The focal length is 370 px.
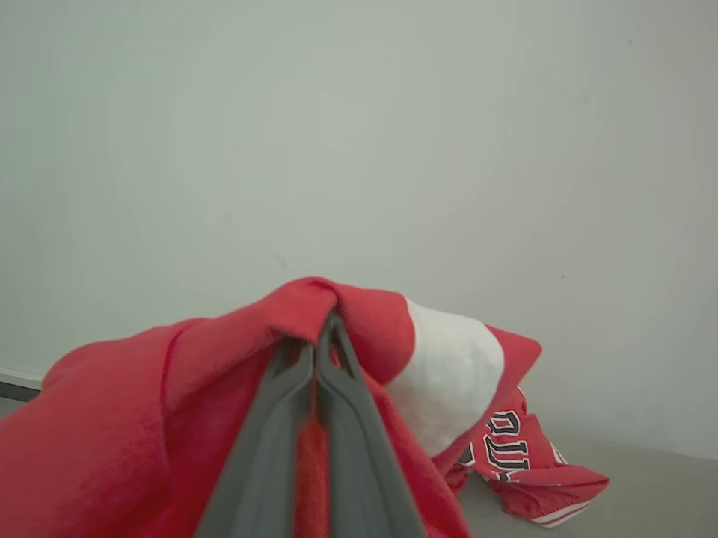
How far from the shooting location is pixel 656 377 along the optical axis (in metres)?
0.811

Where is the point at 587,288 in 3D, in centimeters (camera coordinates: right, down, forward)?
(43.3, 3.9, 73.1)

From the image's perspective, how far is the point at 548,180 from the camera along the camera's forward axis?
663 millimetres

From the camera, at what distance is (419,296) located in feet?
2.270

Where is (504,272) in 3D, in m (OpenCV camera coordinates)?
(0.266, 0.007, 0.700)

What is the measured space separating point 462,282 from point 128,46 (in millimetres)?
671

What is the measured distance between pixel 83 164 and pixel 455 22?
62.7 centimetres

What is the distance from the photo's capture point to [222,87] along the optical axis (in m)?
0.560

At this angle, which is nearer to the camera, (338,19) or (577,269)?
(338,19)

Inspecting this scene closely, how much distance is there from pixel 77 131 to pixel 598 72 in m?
0.838

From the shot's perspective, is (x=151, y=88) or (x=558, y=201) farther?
(x=558, y=201)

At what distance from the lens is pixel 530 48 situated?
601 millimetres

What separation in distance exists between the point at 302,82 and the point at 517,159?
14.74 inches

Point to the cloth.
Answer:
[102,427]

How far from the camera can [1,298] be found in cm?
59.0

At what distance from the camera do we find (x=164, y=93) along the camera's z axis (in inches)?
21.65

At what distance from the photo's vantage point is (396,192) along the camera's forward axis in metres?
0.637
